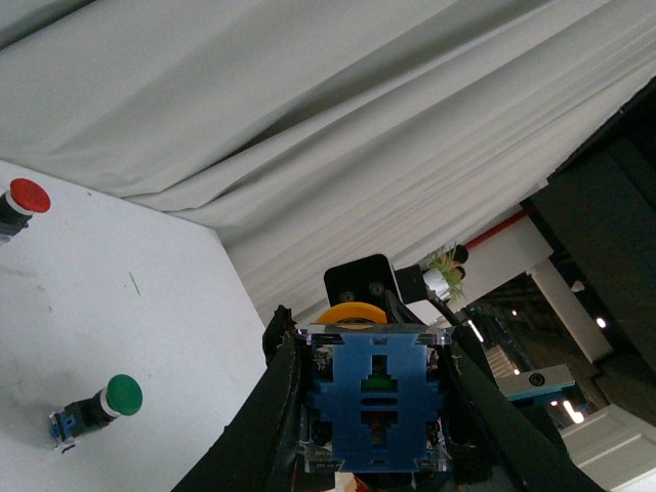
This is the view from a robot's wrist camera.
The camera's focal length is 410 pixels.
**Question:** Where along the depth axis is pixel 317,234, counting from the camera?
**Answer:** 107.6 centimeters

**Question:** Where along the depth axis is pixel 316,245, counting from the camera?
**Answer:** 114.2 centimeters

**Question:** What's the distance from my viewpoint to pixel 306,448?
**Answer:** 8.7 centimeters

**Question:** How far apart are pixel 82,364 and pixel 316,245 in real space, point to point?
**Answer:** 76.2 centimeters

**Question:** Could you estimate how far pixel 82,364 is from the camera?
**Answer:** 42.7 centimeters

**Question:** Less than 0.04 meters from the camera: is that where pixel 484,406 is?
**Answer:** no

